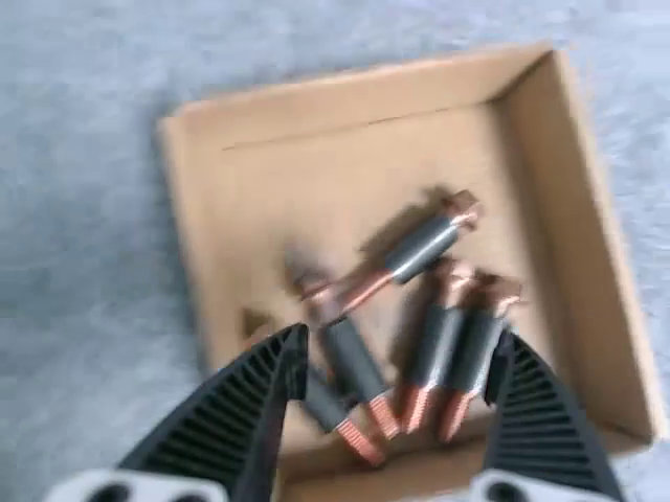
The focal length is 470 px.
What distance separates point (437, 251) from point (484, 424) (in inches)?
3.12

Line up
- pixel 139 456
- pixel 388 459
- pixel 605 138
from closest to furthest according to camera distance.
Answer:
pixel 139 456, pixel 388 459, pixel 605 138

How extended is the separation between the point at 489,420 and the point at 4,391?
0.690 feet

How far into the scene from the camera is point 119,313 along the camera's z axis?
0.208 m

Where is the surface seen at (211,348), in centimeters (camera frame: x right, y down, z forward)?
(-4.8, 3.5, 16.9)

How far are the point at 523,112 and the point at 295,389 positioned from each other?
166mm

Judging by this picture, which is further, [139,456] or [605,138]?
[605,138]

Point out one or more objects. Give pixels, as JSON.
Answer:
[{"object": "cardboard box", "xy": [209, 200]}]

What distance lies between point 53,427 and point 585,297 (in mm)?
234

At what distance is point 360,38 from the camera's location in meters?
0.225

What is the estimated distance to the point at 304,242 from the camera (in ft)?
0.698

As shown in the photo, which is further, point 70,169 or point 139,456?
point 70,169

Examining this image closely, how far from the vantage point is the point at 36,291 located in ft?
0.681

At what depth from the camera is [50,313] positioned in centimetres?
20.7

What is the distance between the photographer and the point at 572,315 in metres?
0.213

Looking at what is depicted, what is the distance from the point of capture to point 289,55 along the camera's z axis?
0.222 meters

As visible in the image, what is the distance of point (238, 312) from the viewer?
0.208 metres

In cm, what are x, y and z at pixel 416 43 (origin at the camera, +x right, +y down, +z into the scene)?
(3.3, -9.9, 22.6)
